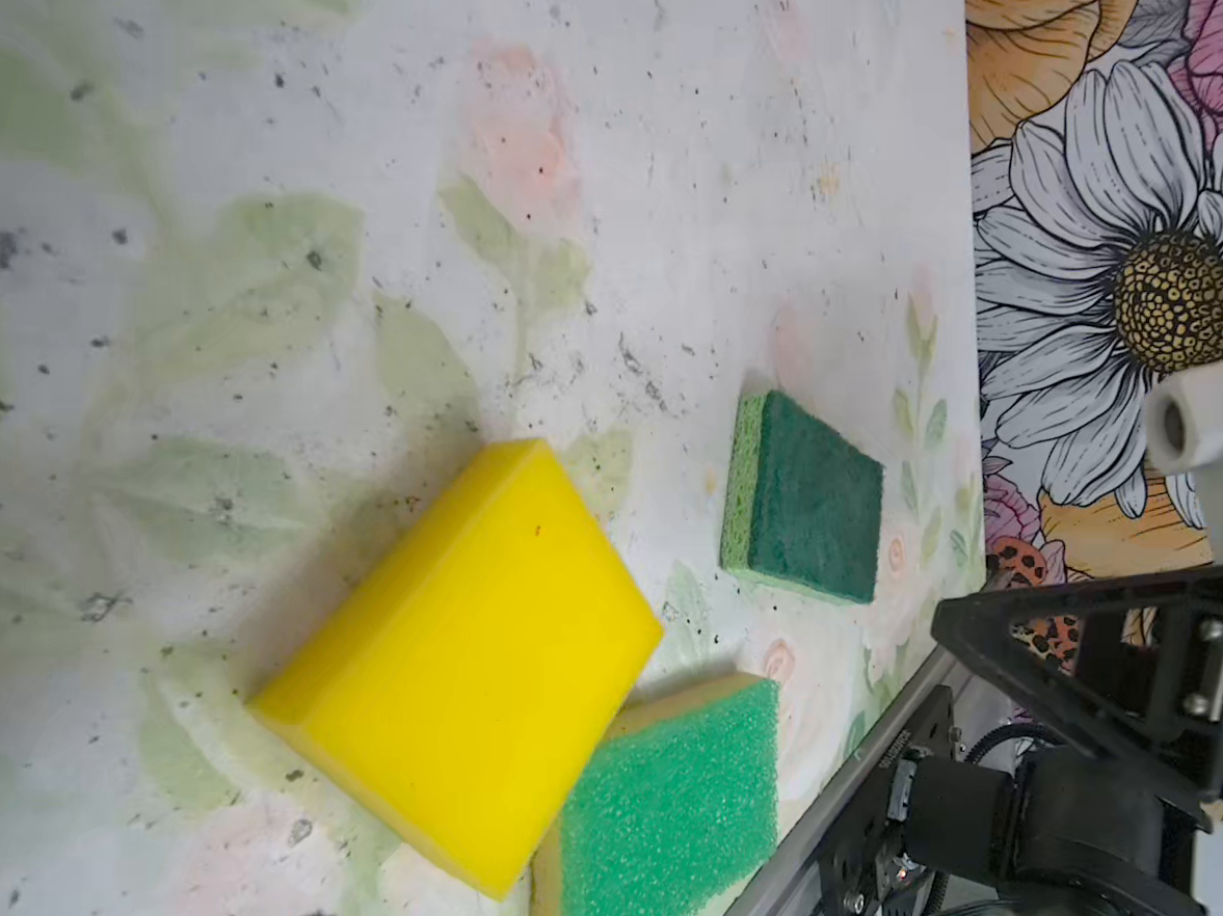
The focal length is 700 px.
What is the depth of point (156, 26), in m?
0.132
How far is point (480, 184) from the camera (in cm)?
18.9
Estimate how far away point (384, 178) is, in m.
0.168
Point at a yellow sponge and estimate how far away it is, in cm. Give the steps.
Position in the image: (453, 694)
Edge pixels: (369, 808), (609, 545)
Span in the image = √((609 − 369)² + (808 − 545)²) = 356 px
True span ≈ 8.3 cm
Distance = focal length × true span / span in the image = 700 × 8.3 / 356 = 16.3 cm
